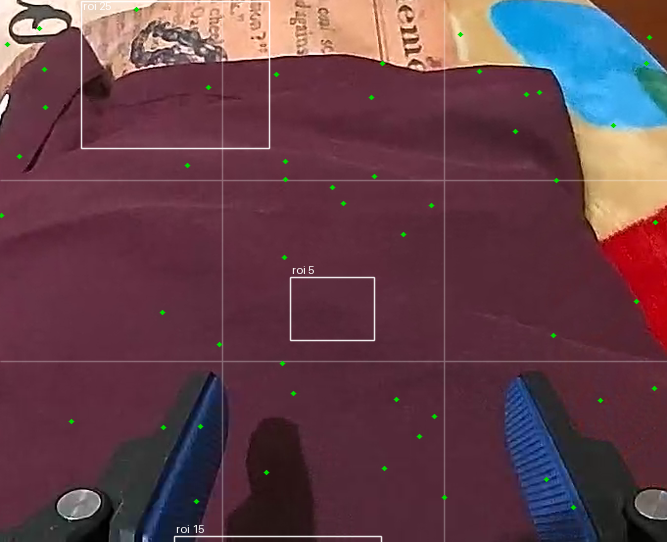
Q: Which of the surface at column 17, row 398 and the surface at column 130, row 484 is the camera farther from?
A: the surface at column 17, row 398
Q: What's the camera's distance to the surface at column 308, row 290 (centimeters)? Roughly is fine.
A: 17 centimeters
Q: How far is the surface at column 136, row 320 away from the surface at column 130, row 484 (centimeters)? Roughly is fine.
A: 9 centimeters
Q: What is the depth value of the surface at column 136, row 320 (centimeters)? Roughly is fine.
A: 17 centimeters
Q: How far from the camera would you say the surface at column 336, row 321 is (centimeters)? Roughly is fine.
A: 16 centimeters
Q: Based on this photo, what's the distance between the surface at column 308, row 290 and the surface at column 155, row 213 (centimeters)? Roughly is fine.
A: 6 centimeters
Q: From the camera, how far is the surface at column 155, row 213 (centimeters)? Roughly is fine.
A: 19 centimeters
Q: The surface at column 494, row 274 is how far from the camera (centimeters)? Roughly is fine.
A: 17 centimeters
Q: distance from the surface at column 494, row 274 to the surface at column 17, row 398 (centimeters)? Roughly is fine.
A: 15 centimeters
